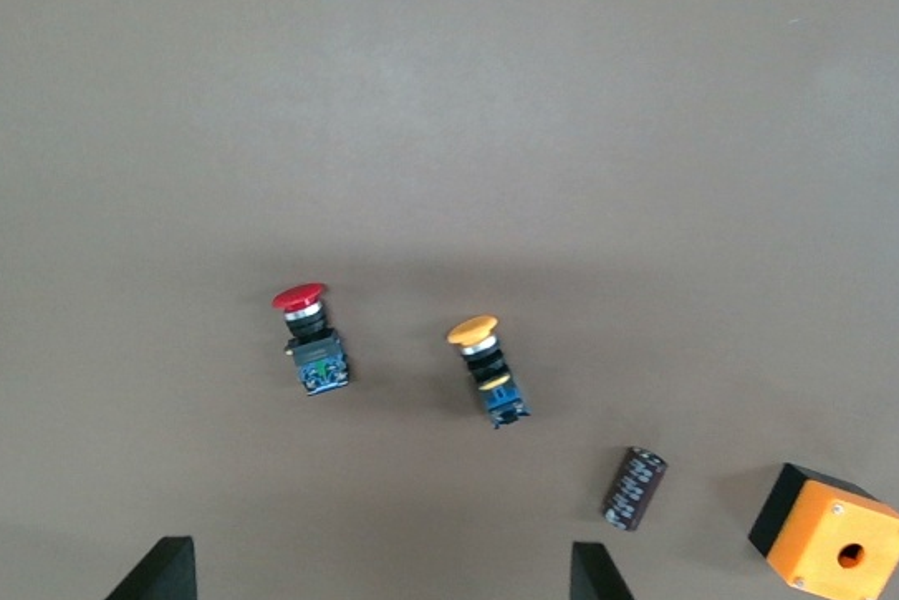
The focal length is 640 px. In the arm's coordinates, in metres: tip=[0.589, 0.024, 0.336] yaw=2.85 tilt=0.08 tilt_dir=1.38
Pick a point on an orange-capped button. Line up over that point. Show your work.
Orange-capped button: pixel (485, 363)
Spot straight below the gripper: (409, 316)
Error right in the image ~ 0.057 m
Error up in the image ~ -0.032 m
Image right, in the arm's axes = (cos(yaw), sin(yaw)) = (cos(2.85), sin(2.85)) = (-0.958, 0.287)
Image up, in the arm's axes = (-sin(yaw), cos(yaw)) = (-0.287, -0.958)
Move = error right * image right + error up * image up = 0.057 * (-0.958, 0.287) + (-0.032) * (-0.287, -0.958) = (-0.045, 0.047) m
New position = tip + move = (0.589, 0.024) + (-0.045, 0.047) = (0.544, 0.071) m
Distance to move = sqrt((-0.045)**2 + 0.047**2) = 0.065 m
Lined up before moving (within 0.02 m)? 0.065 >= 0.02, so no
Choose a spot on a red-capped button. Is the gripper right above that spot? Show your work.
Red-capped button: pixel (308, 335)
Spot straight below the gripper: (409, 316)
Error right in the image ~ -0.073 m
Error up in the image ~ -0.008 m
Image right, in the arm's axes = (cos(yaw), sin(yaw)) = (cos(2.85), sin(2.85)) = (-0.958, 0.287)
Image up, in the arm's axes = (-sin(yaw), cos(yaw)) = (-0.287, -0.958)
Move = error right * image right + error up * image up = -0.073 * (-0.958, 0.287) + (-0.008) * (-0.287, -0.958) = (0.072, -0.013) m
New position = tip + move = (0.589, 0.024) + (0.072, -0.013) = (0.661, 0.011) m
Distance to move = sqrt(0.072**2 + (-0.013)**2) = 0.073 m
Lined up (within 0.02 m)? 0.073 >= 0.02, so no
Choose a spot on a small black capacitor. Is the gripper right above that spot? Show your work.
Small black capacitor: pixel (636, 488)
Spot straight below the gripper: (409, 316)
Error right in the image ~ 0.177 m
Error up in the image ~ -0.136 m
Image right, in the arm's axes = (cos(yaw), sin(yaw)) = (cos(2.85), sin(2.85)) = (-0.958, 0.287)
Image up, in the arm's axes = (-sin(yaw), cos(yaw)) = (-0.287, -0.958)
Move = error right * image right + error up * image up = 0.177 * (-0.958, 0.287) + (-0.136) * (-0.287, -0.958) = (-0.131, 0.181) m
New position = tip + move = (0.589, 0.024) + (-0.131, 0.181) = (0.458, 0.205) m
Distance to move = sqrt((-0.131)**2 + 0.181**2) = 0.223 m
Lined up (within 0.02 m)? 0.223 >= 0.02, so no
